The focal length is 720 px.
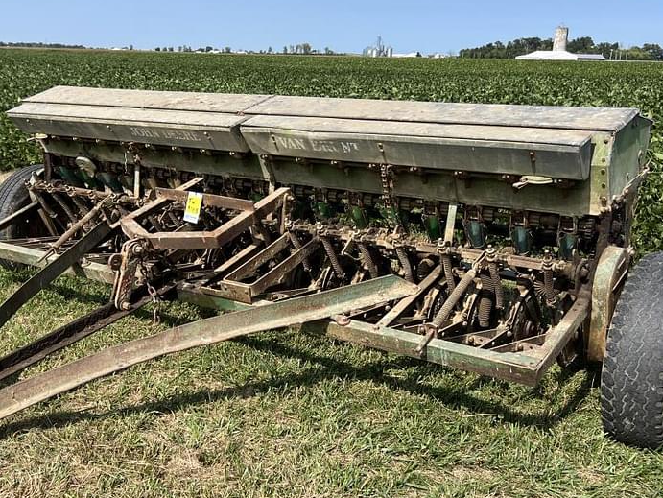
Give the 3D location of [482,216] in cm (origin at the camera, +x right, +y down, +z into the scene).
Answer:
(76, -16, 374)

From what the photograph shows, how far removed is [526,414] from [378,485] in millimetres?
1053

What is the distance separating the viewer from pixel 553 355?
9.95ft

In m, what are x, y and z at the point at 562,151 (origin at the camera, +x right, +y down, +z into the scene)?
(0.95, -0.40, 3.09)

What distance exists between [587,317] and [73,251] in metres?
2.68

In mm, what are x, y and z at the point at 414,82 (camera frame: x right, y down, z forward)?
(2172, -4443, 19726)

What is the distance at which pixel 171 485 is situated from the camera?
10.1 ft

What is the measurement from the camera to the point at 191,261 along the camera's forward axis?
178 inches

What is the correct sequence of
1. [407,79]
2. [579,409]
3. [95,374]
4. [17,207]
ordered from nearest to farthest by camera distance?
[95,374] < [579,409] < [17,207] < [407,79]

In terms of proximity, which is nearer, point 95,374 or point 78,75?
point 95,374

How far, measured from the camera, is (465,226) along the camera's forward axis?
3.78 m

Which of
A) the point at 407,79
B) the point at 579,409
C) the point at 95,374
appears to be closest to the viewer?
the point at 95,374

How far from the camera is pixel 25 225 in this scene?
532cm

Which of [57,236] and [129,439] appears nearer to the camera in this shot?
[129,439]

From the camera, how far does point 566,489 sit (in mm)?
3178

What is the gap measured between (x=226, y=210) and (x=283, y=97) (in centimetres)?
81

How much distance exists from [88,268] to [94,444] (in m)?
1.13

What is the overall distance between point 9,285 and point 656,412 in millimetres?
4523

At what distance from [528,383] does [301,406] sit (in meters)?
1.28

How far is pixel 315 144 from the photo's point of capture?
3.75m

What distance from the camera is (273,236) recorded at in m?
4.27

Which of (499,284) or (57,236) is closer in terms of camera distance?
(499,284)

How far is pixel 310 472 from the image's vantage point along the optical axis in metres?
3.19
